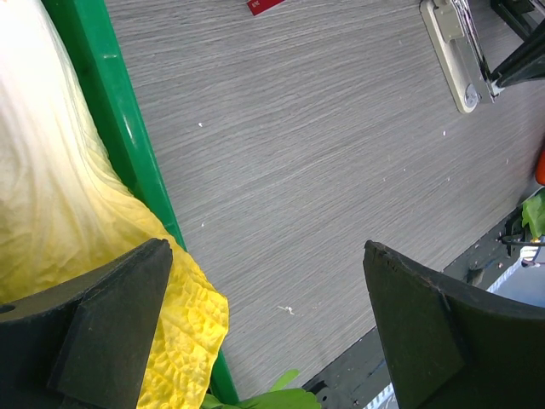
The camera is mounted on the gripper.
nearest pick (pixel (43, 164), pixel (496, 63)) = pixel (43, 164)
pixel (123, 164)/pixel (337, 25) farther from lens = pixel (337, 25)
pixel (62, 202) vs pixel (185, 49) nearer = pixel (62, 202)
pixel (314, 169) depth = 300 mm
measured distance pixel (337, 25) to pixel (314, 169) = 123 mm
